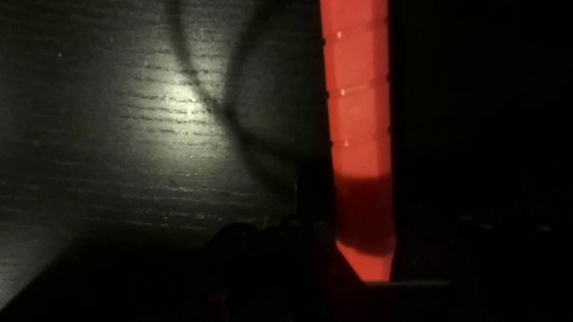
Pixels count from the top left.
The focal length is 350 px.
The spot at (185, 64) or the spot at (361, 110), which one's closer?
the spot at (361, 110)
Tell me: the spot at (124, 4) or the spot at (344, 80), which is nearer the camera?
the spot at (344, 80)
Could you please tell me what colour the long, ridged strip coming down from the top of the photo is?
The long, ridged strip is red.
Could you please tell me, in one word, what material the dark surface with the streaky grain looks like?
Wood
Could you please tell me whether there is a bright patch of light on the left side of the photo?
Yes, there is a bright patch of light on the left side.
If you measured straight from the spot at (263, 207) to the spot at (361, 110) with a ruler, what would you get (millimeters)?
about 75 mm
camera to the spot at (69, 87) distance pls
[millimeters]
about 172 mm
